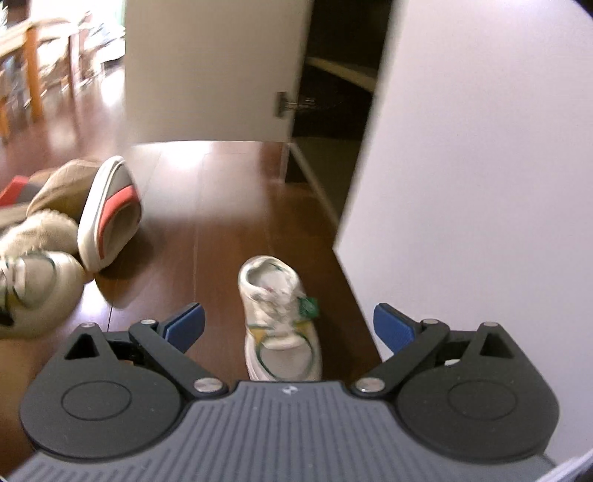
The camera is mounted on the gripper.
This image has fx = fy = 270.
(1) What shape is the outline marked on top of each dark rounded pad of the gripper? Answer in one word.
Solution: Oval
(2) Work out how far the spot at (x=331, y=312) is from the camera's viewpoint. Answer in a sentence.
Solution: In this image, the depth of the spot at (x=331, y=312) is roughly 44.8 cm.
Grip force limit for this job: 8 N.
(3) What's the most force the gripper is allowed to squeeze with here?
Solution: The grip force is limited to 8 N.
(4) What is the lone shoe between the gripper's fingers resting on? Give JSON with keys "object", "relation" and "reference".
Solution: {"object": "shoe", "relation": "on", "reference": "brown floor"}
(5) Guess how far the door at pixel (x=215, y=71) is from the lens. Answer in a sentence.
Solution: Along the camera's viewing axis, the door at pixel (x=215, y=71) is 51.4 cm out.
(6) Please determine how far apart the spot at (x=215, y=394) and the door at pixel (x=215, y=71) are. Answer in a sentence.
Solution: Measured in 3D, the distance from the spot at (x=215, y=394) to the door at pixel (x=215, y=71) is 63.6 cm.
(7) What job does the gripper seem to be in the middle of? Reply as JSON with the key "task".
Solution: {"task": "picking up a shoe, perhaps to put it away in the open cabinet"}
